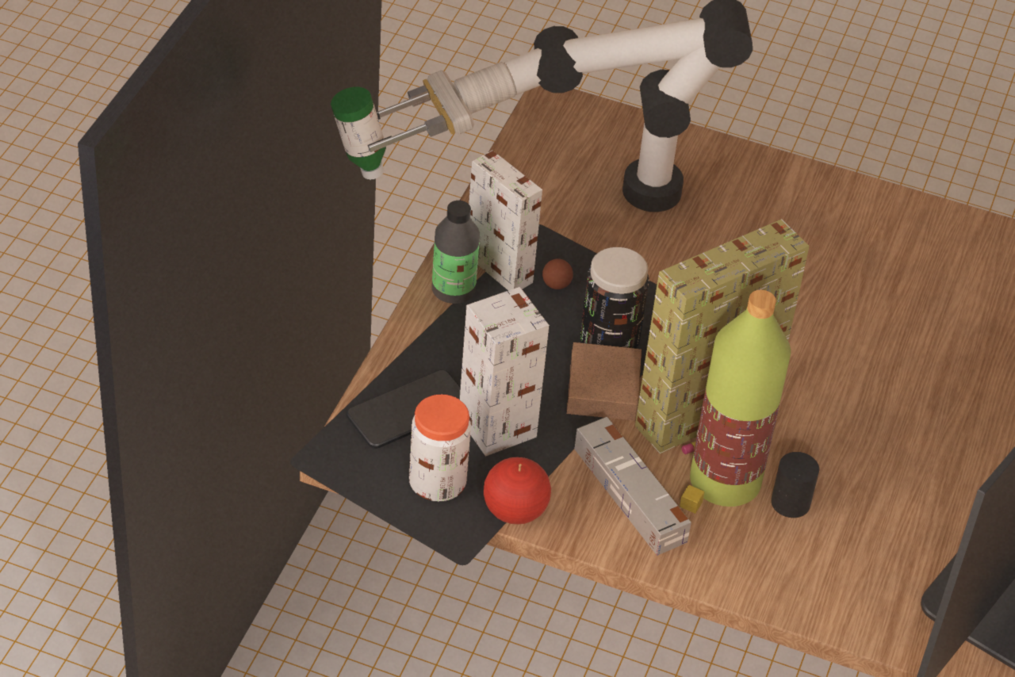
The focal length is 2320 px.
the point at (21, 456) further from lens than the box seen at (505, 219)

Yes

What's the straight distance from the point at (21, 456) over to the point at (556, 284)? No need to be exact. Say it as you would aloud.

One hundred twenty-nine centimetres

What's the camera depth reading for the point at (697, 29)? No need to be exact. Say it as you would aloud.

Two hundred ninety-eight centimetres

Let me know the depth of the point at (243, 235). No need to be exact. Say it as you would aloud.

Three hundred ten centimetres

